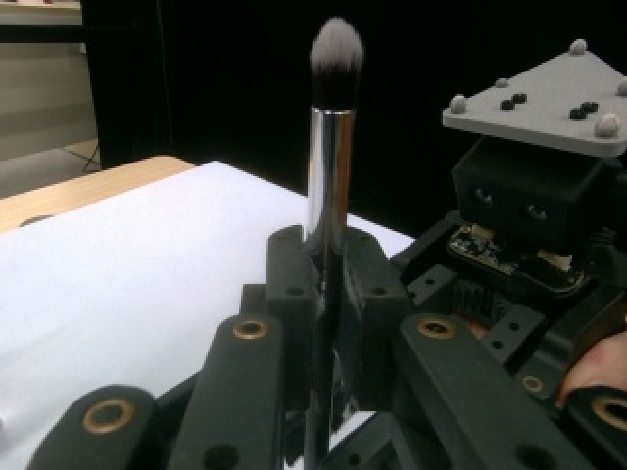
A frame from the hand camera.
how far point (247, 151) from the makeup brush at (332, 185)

1.202 metres

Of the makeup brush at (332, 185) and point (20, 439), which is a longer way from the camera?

Point (20, 439)

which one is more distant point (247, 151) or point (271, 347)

Point (247, 151)

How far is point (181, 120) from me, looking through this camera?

1.373 metres

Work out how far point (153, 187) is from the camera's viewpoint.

0.500 metres

